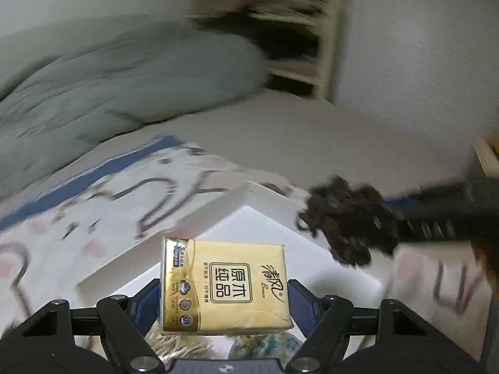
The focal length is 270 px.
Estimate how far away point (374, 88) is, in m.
0.862
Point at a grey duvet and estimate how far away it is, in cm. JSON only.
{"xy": [54, 109], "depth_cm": 58.4}
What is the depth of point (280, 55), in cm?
112.5
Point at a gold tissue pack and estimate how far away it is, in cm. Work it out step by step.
Position in the image: (218, 288)
Endpoints: (161, 285), (286, 288)
Size in the image = sqrt((286 - 161)^2 + (288 - 285)^2) = 125 px
Physical size: about 6.3 cm
Depth = focal length * physical size / size in the image = 270 * 6.3 / 125 = 13.6 cm
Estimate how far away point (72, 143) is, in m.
0.601
